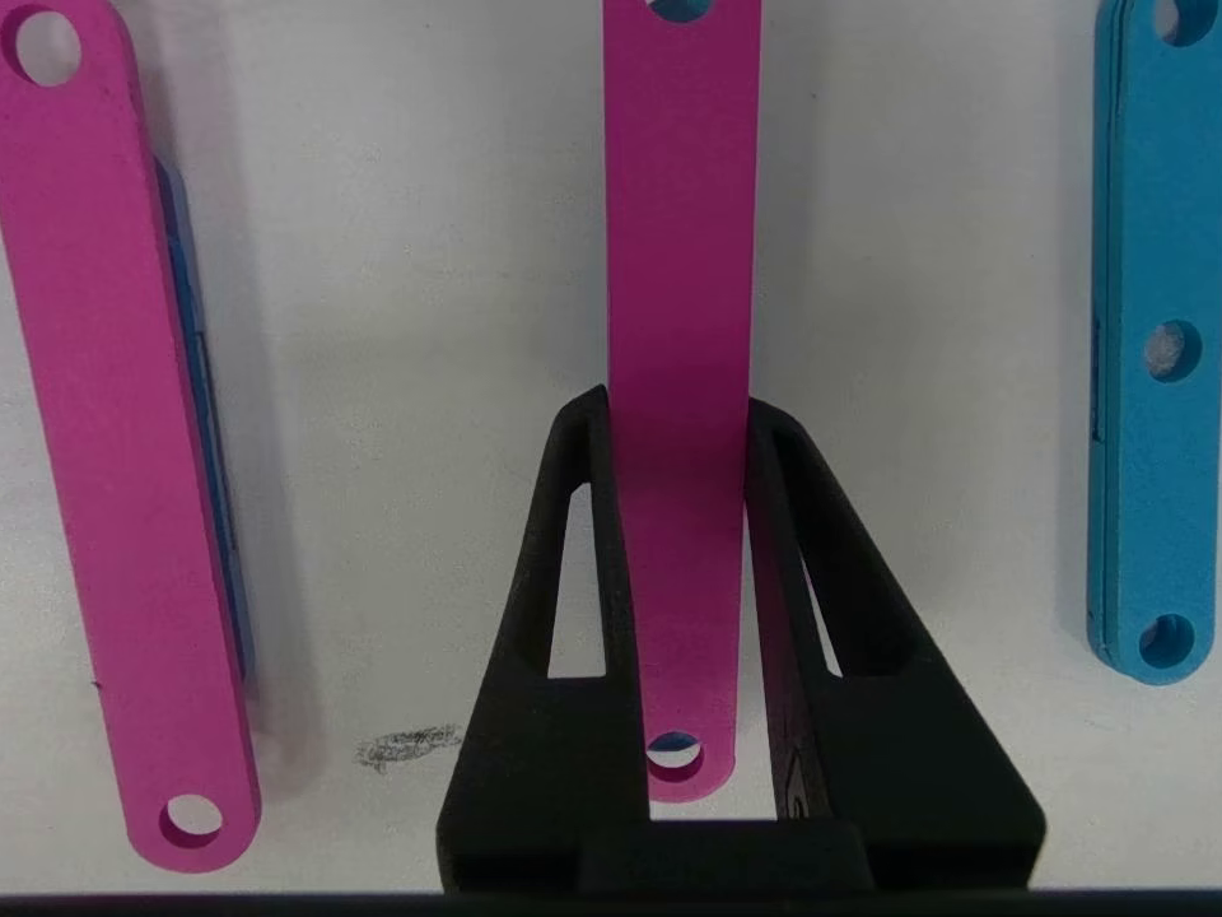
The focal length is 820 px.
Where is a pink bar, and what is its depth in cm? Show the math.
Position in the image: (679, 292)
Opposite edges: (610, 401), (747, 401)
Size in the image = 747 - 610 = 137 px
Real size ≈ 1.8 cm
Depth = focal length * real size / size in the image = 820 * 1.8 / 137 = 10.8 cm
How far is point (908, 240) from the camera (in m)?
0.134
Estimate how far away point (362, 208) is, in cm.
12.6
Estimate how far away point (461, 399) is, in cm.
13.2
